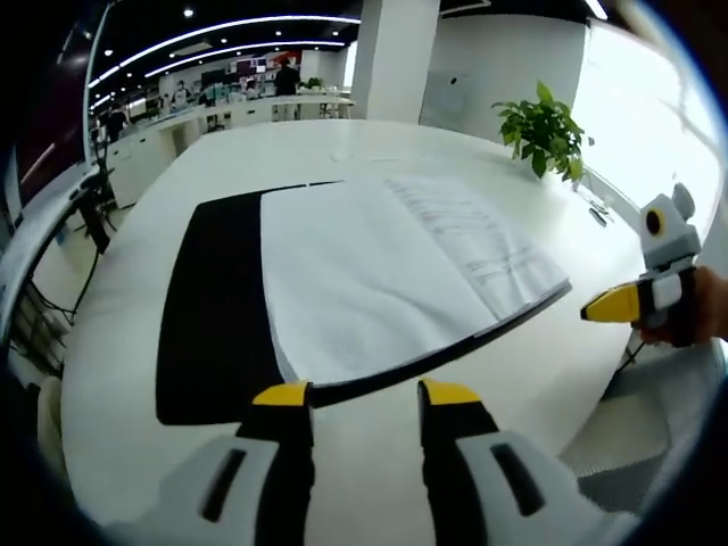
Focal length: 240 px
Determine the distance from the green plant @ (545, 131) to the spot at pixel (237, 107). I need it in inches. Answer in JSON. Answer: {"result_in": 95.8}
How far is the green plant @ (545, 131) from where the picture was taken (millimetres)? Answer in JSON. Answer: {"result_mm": 525}
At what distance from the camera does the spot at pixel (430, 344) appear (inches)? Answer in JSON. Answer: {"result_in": 6.9}
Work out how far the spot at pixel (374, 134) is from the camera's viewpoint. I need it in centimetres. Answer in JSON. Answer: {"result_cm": 68.6}
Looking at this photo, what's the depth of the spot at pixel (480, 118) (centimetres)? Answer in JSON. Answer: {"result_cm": 224.4}
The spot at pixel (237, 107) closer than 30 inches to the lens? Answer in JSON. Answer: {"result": false}
